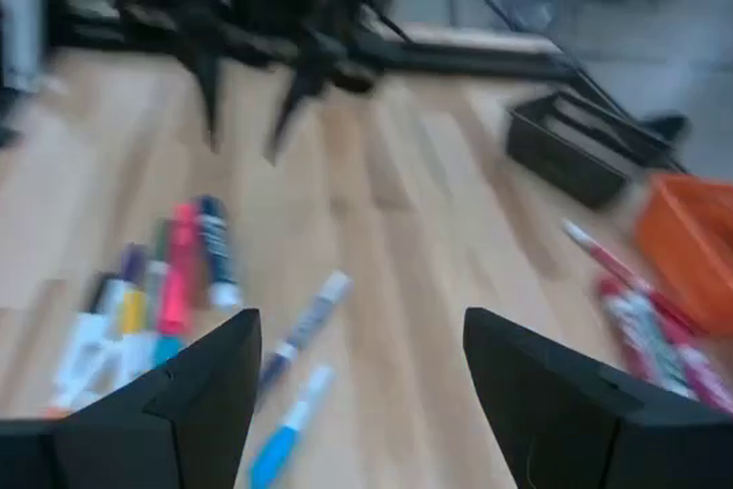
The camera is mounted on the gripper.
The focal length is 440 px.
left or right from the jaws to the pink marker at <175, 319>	left
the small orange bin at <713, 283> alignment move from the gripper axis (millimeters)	293 to the right and 90 down
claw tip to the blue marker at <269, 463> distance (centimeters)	17.6
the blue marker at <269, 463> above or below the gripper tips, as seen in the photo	below
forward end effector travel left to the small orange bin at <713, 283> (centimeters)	21.1
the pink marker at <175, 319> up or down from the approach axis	down
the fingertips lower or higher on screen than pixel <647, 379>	higher
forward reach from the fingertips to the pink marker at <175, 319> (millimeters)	166
